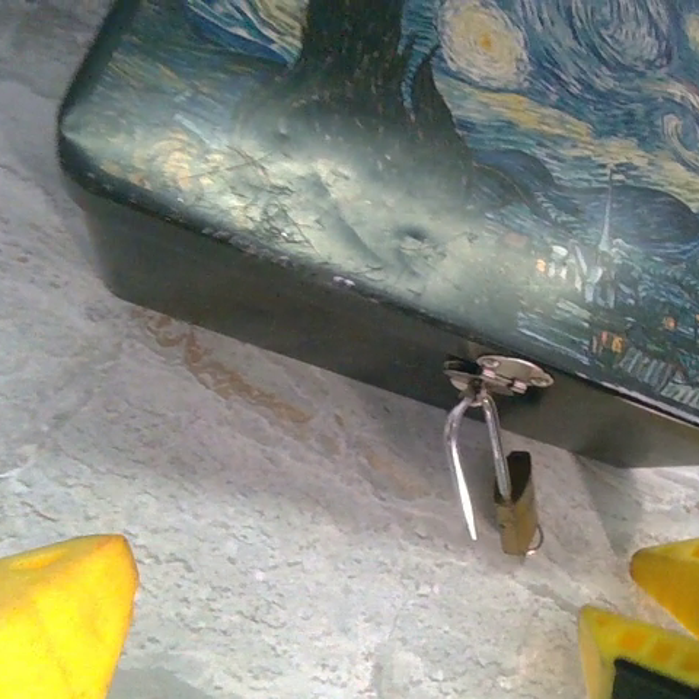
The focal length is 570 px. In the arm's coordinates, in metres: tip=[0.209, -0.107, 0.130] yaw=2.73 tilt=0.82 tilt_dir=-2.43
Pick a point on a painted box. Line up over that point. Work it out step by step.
Painted box: at (417, 160)
Going straight down, the gripper lands at: (276, 535)
Gap right in the image: about 0.012 m
Gap up in the image: about 0.097 m
Image right, in the arm's axes = (cos(yaw), sin(yaw)) = (cos(2.73), sin(2.73)) = (-0.916, 0.400)
Image up, in the arm's axes = (-sin(yaw), cos(yaw)) = (-0.400, -0.916)
Move = gap right * image right + gap up * image up = 0.012 * (-0.916, 0.400) + 0.097 * (-0.400, -0.916) = (-0.050, -0.084) m
Goal = tip + move = (0.209, -0.107) + (-0.050, -0.084) = (0.159, -0.191) m
Length of the move = sqrt((-0.050)^2 + (-0.084)^2) = 0.098 m
Lined up already (within 0.02 m)? 0.098 >= 0.02, so no
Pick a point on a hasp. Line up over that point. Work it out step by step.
Hasp: at (498, 374)
Going straight down, the gripper lands at: (276, 535)
Gap right in the image: about 0.044 m
Gap up in the image: about 0.046 m
Image right, in the arm's axes = (cos(yaw), sin(yaw)) = (cos(2.73), sin(2.73)) = (-0.916, 0.400)
Image up, in the arm's axes = (-sin(yaw), cos(yaw)) = (-0.400, -0.916)
Move = gap right * image right + gap up * image up = 0.044 * (-0.916, 0.400) + 0.046 * (-0.400, -0.916) = (-0.059, -0.025) m
Goal = tip + move = (0.209, -0.107) + (-0.059, -0.025) = (0.150, -0.132) m
Length of the move = sqrt((-0.059)^2 + (-0.025)^2) = 0.064 m
Lined up already (within 0.02 m)? 0.064 >= 0.02, so no
